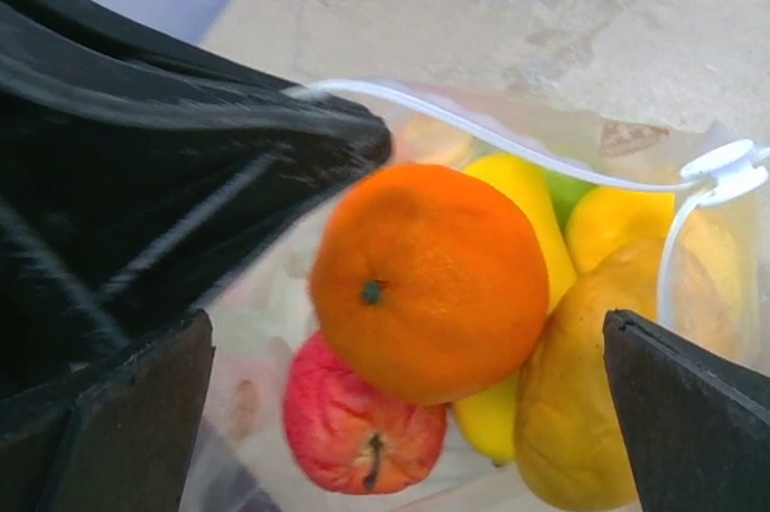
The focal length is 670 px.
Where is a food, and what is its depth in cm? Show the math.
Position in the image: (364, 439)
Opposite edges: (285, 390), (428, 474)
Size in the image = sqrt((428 - 285)**2 + (474 - 390)**2) = 166 px
Actual size ~ 6.0 cm
Distance from the camera = focal length * actual size / size in the image = 670 * 6.0 / 166 = 24.2 cm
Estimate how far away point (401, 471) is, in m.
0.234
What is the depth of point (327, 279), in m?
0.191
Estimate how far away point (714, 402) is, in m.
0.097
